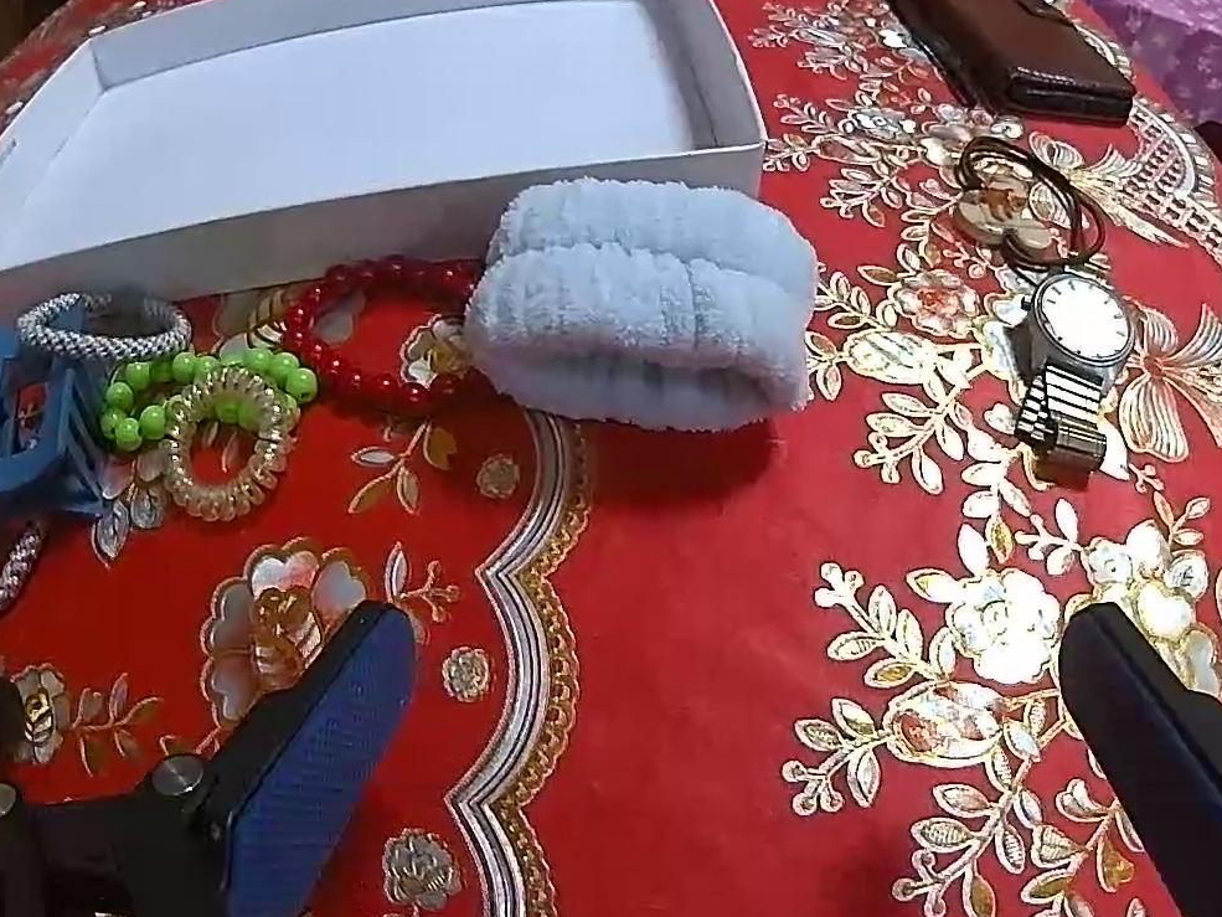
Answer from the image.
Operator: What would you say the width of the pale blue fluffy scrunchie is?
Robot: 75 millimetres.
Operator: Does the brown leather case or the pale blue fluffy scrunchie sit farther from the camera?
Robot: The brown leather case.
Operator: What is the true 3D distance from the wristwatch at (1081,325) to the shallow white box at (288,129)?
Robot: 308 millimetres.
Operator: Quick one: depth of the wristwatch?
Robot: 211 millimetres.
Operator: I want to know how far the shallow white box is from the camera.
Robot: 269 millimetres.
